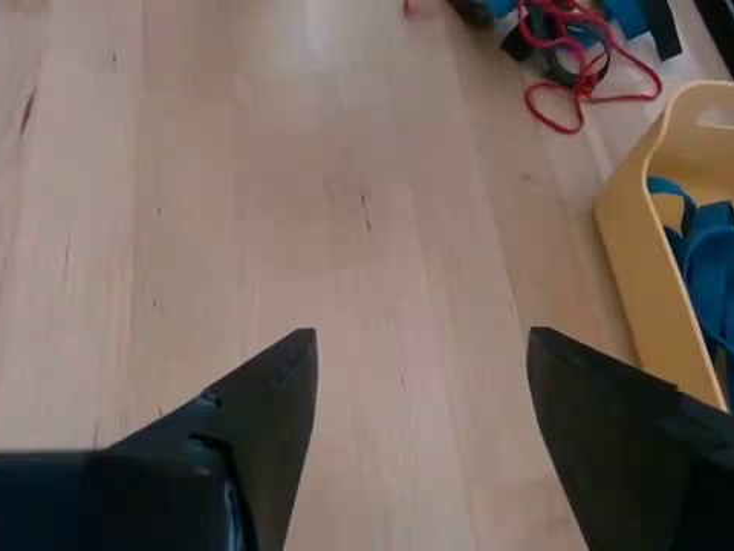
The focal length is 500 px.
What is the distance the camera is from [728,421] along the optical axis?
0.07 metres

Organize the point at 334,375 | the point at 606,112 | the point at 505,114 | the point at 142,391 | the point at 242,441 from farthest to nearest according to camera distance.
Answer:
1. the point at 606,112
2. the point at 505,114
3. the point at 334,375
4. the point at 142,391
5. the point at 242,441

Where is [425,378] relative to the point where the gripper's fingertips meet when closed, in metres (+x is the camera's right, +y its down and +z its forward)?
(0.017, 0.031, 0.127)

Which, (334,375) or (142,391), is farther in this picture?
(334,375)

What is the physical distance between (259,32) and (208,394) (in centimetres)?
27.5

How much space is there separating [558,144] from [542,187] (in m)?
0.04

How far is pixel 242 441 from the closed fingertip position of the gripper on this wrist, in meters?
0.05

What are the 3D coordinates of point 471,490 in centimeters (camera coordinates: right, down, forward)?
(4.7, 9.6, 22.1)

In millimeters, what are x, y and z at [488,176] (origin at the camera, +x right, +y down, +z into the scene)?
(72, -58, 291)

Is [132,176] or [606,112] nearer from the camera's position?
[132,176]

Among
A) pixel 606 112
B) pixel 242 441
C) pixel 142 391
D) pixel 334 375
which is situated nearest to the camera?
pixel 242 441

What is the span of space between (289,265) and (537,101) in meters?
0.20

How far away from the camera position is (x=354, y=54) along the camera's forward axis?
304 mm

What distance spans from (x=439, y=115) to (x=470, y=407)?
17.3cm

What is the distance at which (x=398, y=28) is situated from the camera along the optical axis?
322 mm

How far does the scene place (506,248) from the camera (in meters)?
0.28

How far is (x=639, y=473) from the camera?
0.224ft

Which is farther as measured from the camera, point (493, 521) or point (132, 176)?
point (132, 176)

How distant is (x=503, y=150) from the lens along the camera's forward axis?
0.30 meters

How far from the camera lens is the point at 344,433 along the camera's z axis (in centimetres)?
21.8

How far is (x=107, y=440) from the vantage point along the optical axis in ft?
0.65

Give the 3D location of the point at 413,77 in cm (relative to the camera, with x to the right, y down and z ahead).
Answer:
(2.9, -12.4, 30.8)

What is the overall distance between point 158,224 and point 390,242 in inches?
4.50

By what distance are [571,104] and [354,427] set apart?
25.7 cm

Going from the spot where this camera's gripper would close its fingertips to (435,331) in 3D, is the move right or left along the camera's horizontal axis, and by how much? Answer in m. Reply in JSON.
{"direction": "right", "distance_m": 0.022}

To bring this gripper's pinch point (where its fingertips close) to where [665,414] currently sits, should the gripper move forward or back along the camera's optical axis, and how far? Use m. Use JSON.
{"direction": "back", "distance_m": 0.042}

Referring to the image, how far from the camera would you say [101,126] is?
24.8cm
